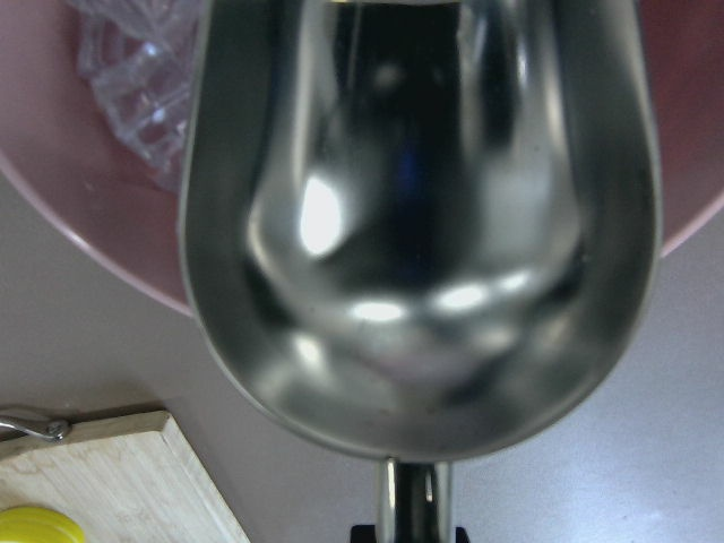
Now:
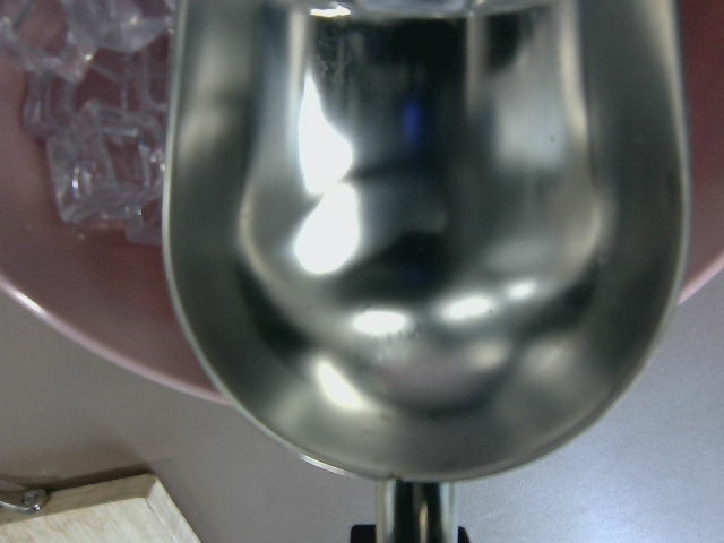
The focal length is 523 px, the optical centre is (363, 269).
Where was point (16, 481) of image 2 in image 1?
[42, 412]
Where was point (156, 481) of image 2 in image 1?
[170, 417]
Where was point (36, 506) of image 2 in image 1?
[59, 435]
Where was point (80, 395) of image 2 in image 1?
[102, 335]
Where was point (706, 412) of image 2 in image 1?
[687, 376]
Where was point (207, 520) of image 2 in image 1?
[216, 456]
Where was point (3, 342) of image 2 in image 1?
[32, 282]
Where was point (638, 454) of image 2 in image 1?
[620, 413]
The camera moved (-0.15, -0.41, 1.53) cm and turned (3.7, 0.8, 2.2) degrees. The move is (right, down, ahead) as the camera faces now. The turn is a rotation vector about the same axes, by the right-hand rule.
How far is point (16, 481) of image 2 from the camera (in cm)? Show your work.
In image 1: (42, 412)
Lens distortion: small
Without the rotation = (42, 412) rotated by (-3.7, -0.8, -2.2) degrees = (32, 463)
Disparity in y = 463 - 481 = -18 px
Pixels from centre = 463 - 269 = 194 px
Depth = (focal length * move down - pixels from centre * move ahead) / disparity = (523 * (-0.41) - 194 * 1.53) / (-18) = (-214.43 - 296.82) / (-18) = -511.25 / (-18) = 28.4 cm
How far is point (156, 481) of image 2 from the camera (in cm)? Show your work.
In image 1: (170, 417)
Lens distortion: small
Without the rotation = (170, 417) rotated by (-3.7, -0.8, -2.2) degrees = (164, 463)
Disparity in y = 463 - 481 = -18 px
Pixels from centre = 463 - 269 = 194 px
Depth = (focal length * move down - pixels from centre * move ahead) / disparity = (523 * (-0.41) - 194 * 1.53) / (-18) = (-214.43 - 296.82) / (-18) = -511.25 / (-18) = 28.4 cm
